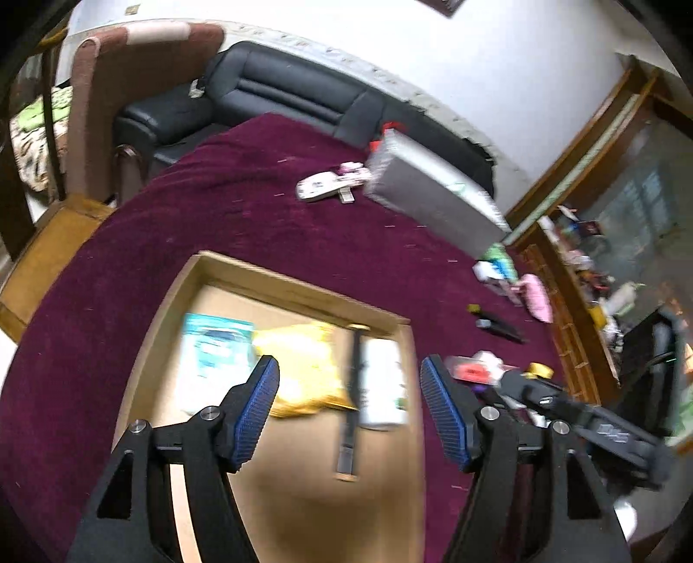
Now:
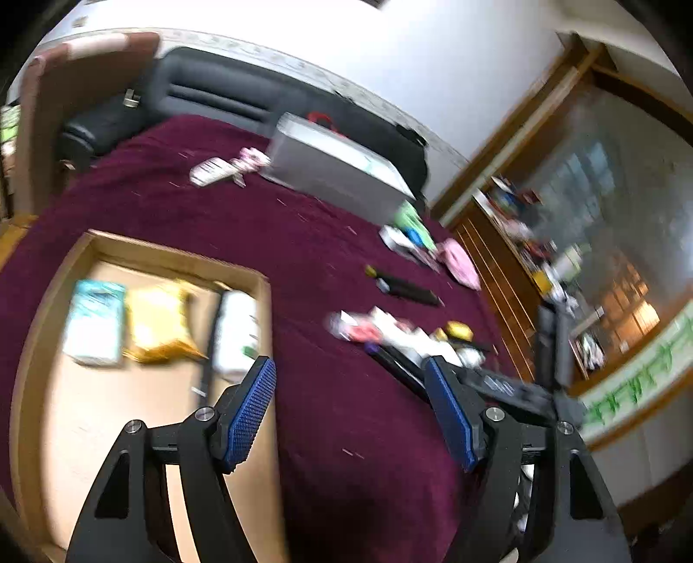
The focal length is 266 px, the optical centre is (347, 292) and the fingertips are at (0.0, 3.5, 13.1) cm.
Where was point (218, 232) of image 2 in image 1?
[337, 259]
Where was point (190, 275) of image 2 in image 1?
[323, 312]
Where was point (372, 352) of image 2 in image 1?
[479, 392]
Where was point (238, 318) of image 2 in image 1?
[384, 365]
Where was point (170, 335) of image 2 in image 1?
[323, 389]
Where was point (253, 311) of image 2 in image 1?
[397, 357]
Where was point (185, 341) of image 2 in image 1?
[339, 395]
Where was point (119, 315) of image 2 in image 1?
[250, 361]
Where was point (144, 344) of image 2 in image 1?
[290, 398]
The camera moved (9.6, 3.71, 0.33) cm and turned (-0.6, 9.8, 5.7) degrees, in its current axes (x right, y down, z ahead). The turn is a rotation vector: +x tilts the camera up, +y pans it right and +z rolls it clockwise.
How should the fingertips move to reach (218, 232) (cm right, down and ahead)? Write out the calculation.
Same point in image 1: (337, 259)
Lens distortion: too large to triangulate
Estimated depth ≈ 30.9 cm
Right of the camera ≈ -16.6 cm
Down from the camera ≈ -7.8 cm
From the fingertips = (right, down, depth) − fingertips = (-16.6, -7.8, 30.9) − (0.0, 3.5, 13.1) = (-16.6, -11.3, 17.8) cm
Would closing now pinch that exact spot? no
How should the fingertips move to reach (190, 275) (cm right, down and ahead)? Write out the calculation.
Same point in image 1: (323, 312)
Lens distortion: too large to triangulate
Estimated depth ≈ 23.3 cm
Right of the camera ≈ -15.7 cm
Down from the camera ≈ -1.7 cm
From the fingertips = (right, down, depth) − fingertips = (-15.7, -1.7, 23.3) − (0.0, 3.5, 13.1) = (-15.7, -5.2, 10.2) cm
Would closing now pinch that exact spot? no
